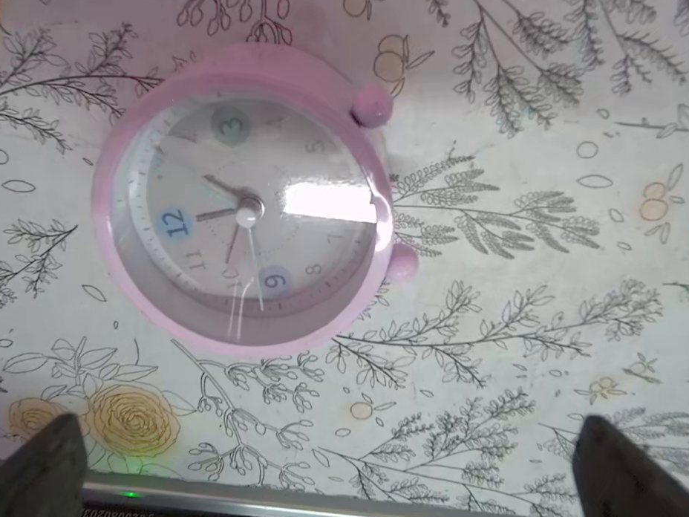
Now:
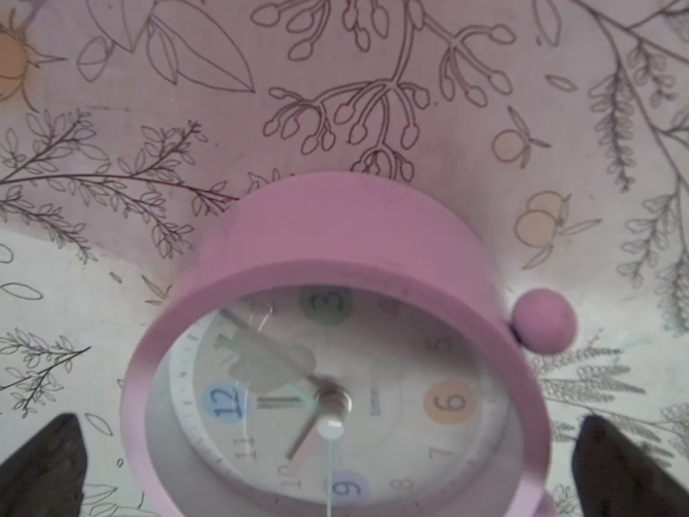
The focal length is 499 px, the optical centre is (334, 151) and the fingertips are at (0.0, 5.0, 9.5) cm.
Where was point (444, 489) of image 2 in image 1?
[344, 268]
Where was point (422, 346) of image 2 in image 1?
[303, 150]
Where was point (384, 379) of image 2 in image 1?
[282, 182]
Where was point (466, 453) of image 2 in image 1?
[354, 234]
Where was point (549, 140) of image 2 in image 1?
out of view
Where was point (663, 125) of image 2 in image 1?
out of view
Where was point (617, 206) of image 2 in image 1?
[442, 38]
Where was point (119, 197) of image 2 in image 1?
[81, 93]
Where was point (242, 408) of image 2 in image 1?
[187, 225]
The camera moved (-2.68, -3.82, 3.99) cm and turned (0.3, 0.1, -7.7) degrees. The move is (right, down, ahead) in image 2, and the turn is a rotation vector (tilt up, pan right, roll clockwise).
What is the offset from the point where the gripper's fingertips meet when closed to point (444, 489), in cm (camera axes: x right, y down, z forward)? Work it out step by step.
In image 1: (344, 268)
Lens distortion: small
Corrected for the turn = (344, 268) rotated by (-0.3, -0.1, 7.7) degrees = (327, 271)
Disparity in y = 271 − 489 = -218 px
Pixels from centre = 271 − 151 = 120 px
Depth = (focal length × move down − pixels from centre × move ahead) ÷ disparity = (499 × (-3.82) − 120 × 3.99) ÷ (-218) = (-1906.18 − 478.8) ÷ (-218) = -2384.98 ÷ (-218) = 10.9 cm
Right of the camera ≈ 2.4 cm
Down from the camera ≈ 6.9 cm
From the fingertips = (right, down, depth) − fingertips = (2.4, 6.9, 10.9) − (0.0, 5.0, 9.5) = (2.4, 1.9, 1.4) cm
Would closing now pinch that exact spot? no
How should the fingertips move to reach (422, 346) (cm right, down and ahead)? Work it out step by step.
In image 1: (303, 150)
Lens distortion: small
Corrected for the turn = (303, 150) rotated by (-0.3, -0.1, 7.7) degrees = (302, 148)
Disparity in y = 148 − 346 = -198 px
Pixels from centre = 148 − 151 = -3 px
Depth = (focal length × move down − pixels from centre × move ahead) ÷ disparity = (499 × (-3.82) − (-3) × 3.99) ÷ (-198) = (-1906.18 − (-11.97)) ÷ (-198) = -1894.21 ÷ (-198) = 9.6 cm
Right of the camera ≈ 1.7 cm
Down from the camera ≈ 3.5 cm
From the fingertips = (right, down, depth) − fingertips = (1.7, 3.5, 9.6) − (0.0, 5.0, 9.5) = (1.7, -1.5, 0.1) cm
Would closing now pinch that exact spot? maybe
